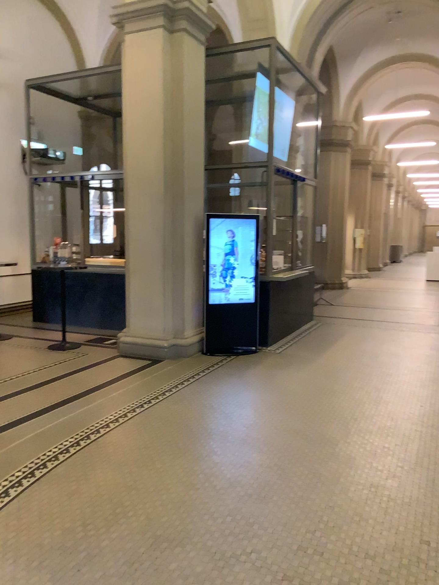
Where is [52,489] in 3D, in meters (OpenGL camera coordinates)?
(-0.99, -1.22, -2.91)

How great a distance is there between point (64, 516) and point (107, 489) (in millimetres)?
329

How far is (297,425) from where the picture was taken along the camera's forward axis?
3.93 metres

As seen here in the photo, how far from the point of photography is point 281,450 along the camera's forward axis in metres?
3.48

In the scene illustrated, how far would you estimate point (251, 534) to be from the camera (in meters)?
2.49

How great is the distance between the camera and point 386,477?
3105mm

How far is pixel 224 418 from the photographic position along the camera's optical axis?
4070mm

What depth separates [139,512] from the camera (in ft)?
8.82

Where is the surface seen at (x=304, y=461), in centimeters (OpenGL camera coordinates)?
(58, -119, -331)

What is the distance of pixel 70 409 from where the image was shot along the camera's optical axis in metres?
4.22

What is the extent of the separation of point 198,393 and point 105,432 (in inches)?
47.1

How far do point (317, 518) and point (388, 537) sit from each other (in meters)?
0.36

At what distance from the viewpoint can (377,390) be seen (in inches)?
183

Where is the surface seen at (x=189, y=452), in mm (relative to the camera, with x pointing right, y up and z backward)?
(-202, -1169, -3418)

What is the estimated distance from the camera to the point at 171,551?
2361mm
